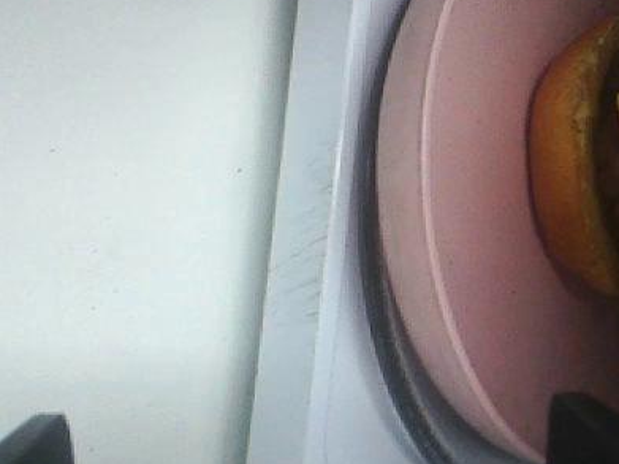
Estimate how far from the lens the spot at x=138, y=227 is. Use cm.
25.4 centimetres.

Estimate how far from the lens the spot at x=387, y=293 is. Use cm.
24.2 centimetres.

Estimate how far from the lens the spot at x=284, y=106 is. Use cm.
29.2 centimetres.

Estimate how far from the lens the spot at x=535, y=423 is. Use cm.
28.1 centimetres.

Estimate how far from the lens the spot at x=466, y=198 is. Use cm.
27.5 centimetres.

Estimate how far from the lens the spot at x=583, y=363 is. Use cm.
31.0 centimetres.

